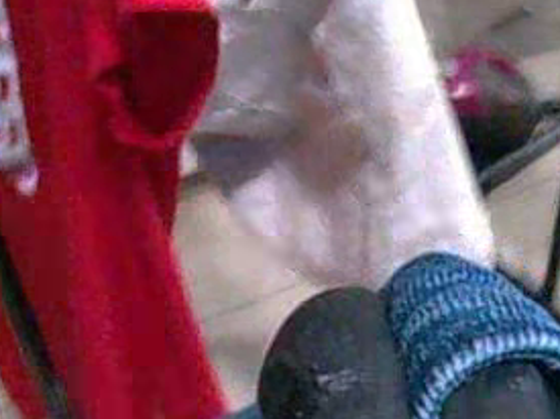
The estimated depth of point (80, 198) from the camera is 21 in.
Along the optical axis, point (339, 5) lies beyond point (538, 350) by 17 in.
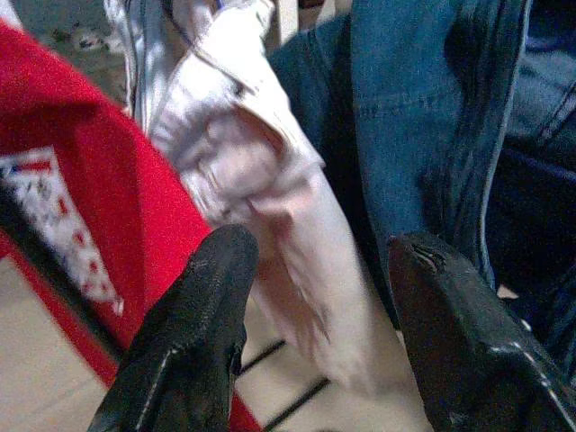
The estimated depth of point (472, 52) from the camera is 8 in.
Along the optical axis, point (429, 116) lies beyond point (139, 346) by 6 in.
